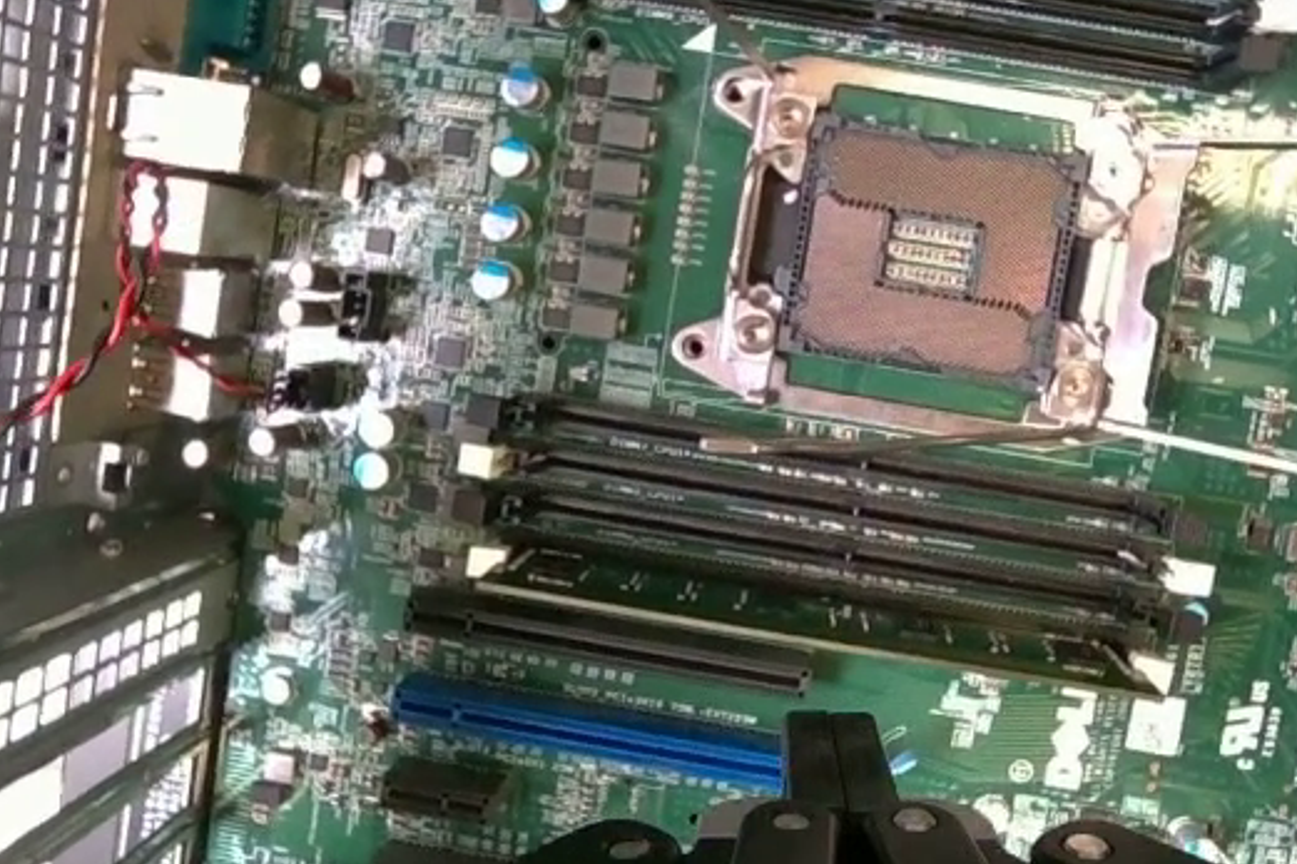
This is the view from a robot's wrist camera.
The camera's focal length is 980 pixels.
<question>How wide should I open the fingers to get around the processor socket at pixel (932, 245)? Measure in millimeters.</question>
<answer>approx. 57 millimeters</answer>
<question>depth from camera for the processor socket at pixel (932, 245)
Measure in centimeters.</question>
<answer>approx. 21.4 centimeters</answer>
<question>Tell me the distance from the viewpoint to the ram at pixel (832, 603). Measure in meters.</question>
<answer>approx. 0.210 meters</answer>
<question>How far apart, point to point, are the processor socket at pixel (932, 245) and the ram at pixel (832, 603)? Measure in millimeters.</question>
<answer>approx. 80 millimeters</answer>
